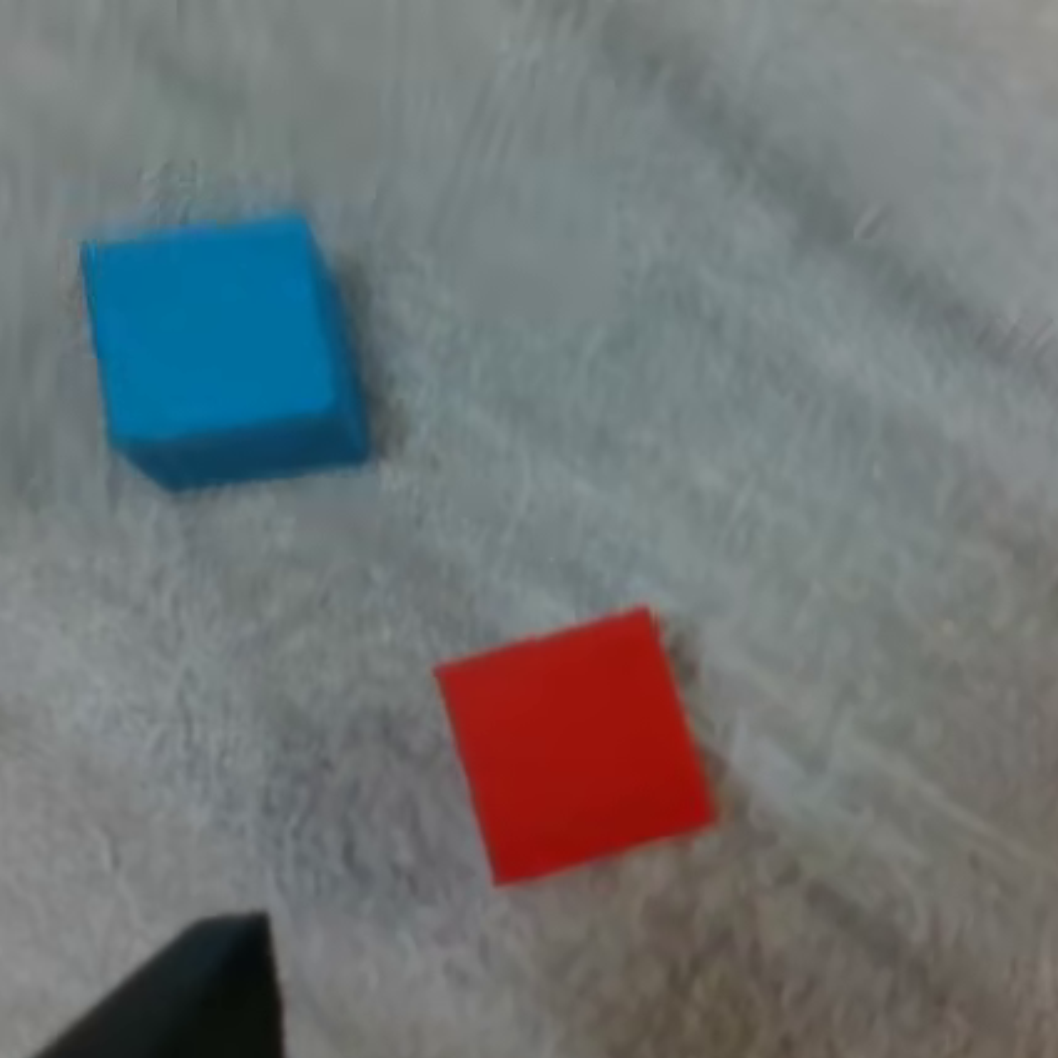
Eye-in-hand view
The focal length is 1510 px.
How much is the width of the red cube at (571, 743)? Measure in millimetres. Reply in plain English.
Measured across, the red cube at (571, 743) comes to 41 millimetres.
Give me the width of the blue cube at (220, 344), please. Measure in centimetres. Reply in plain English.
To fit around the blue cube at (220, 344), the fingers should spread 4.8 centimetres.
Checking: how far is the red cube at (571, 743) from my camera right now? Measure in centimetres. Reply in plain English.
Looking through the camera, the red cube at (571, 743) is about 28.1 centimetres away.
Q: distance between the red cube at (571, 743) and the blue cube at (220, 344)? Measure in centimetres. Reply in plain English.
The direct distance between the red cube at (571, 743) and the blue cube at (220, 344) works out to 9.4 centimetres.
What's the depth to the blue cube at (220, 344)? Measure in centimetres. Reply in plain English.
The camera sees the blue cube at (220, 344) at a depth of 26.0 centimetres.
